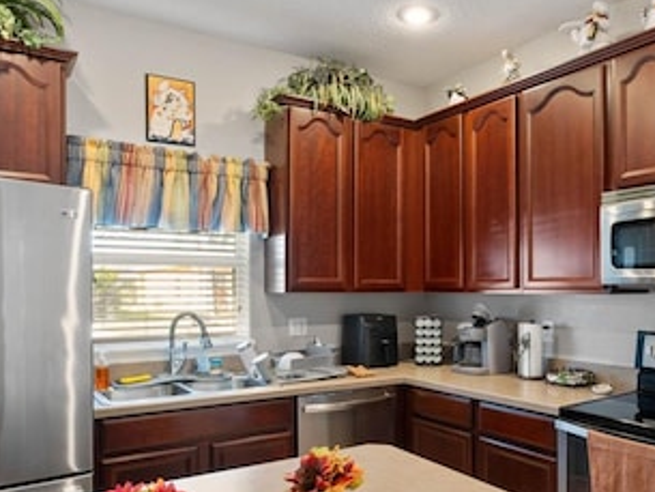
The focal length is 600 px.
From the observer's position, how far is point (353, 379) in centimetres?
319

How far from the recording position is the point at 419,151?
3.78 m

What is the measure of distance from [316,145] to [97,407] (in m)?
1.79

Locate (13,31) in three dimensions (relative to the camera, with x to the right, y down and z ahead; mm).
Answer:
(-1255, -860, 2753)

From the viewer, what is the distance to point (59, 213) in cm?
248

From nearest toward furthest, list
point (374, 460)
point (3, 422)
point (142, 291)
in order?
point (374, 460) → point (3, 422) → point (142, 291)

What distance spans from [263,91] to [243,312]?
1300 mm

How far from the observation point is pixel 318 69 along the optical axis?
363 centimetres

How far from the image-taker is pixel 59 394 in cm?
241

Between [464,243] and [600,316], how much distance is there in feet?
2.82

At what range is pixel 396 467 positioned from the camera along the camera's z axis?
64.5 inches

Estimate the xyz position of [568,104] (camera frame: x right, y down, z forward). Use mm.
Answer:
(1157, -670, 2818)

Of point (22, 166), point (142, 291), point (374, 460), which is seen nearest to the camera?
point (374, 460)

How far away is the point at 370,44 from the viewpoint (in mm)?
3614

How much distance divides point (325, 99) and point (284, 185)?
0.55 metres

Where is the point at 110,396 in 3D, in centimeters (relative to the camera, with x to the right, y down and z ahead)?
(-100, 72, 294)

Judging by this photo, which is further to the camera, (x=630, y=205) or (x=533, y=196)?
(x=533, y=196)

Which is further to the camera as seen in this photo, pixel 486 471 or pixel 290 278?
pixel 290 278

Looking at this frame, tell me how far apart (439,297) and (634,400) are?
69.8 inches

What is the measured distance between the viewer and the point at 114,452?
8.53 feet

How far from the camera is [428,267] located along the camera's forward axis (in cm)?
368

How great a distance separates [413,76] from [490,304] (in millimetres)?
1639
